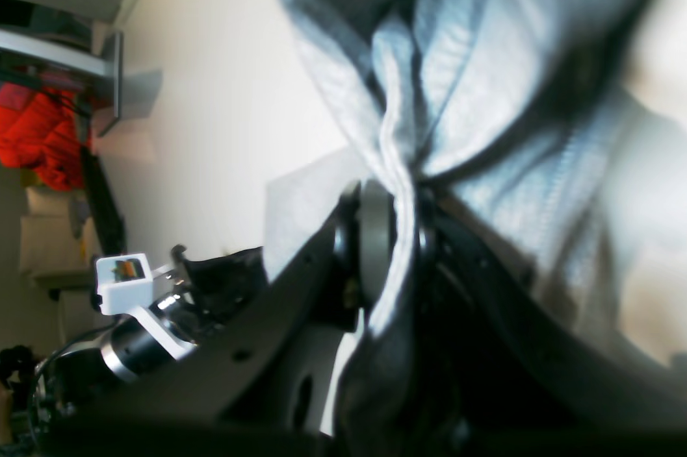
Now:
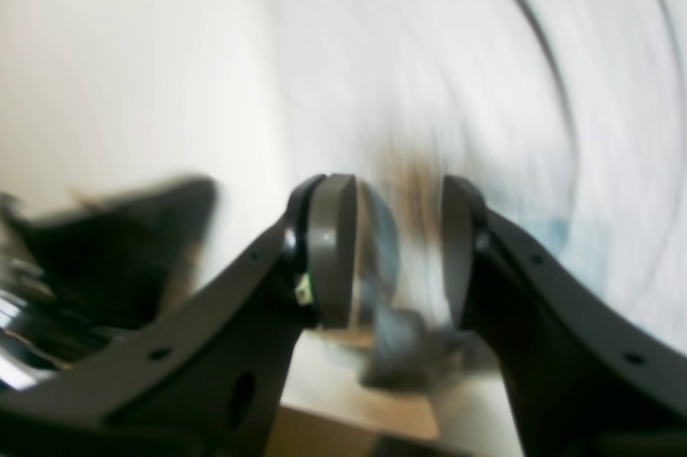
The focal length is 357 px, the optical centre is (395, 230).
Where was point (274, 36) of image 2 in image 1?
[310, 203]
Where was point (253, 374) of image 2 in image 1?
on the gripper
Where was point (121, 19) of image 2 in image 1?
[248, 187]
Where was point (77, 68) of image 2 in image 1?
[225, 208]
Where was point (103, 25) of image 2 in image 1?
[240, 189]
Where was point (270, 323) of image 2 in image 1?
on the gripper
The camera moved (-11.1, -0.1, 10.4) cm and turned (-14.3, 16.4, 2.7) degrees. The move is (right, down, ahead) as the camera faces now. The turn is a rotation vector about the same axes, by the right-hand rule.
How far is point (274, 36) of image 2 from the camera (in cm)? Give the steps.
Match in image 1: (310, 203)
Lens distortion: small
Without the rotation = (310, 203) rotated by (14.3, -16.4, -2.7) degrees = (178, 107)
Disparity in x = 178 - 274 = -96 px
Pixels from centre = 178 - 395 = -217 px
Depth = (focal length · move right - pixels from centre · move ahead) / disparity = (357 · (-11.1) - (-217) · 10.4) / (-96) = (-3962.7 - (-2256.8)) / (-96) = -1705.9 / (-96) = 17.8 cm
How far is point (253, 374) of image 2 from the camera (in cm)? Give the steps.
Match in image 1: it moves with the camera, so can't triangulate
Depth by eye ≈ 7.3 cm
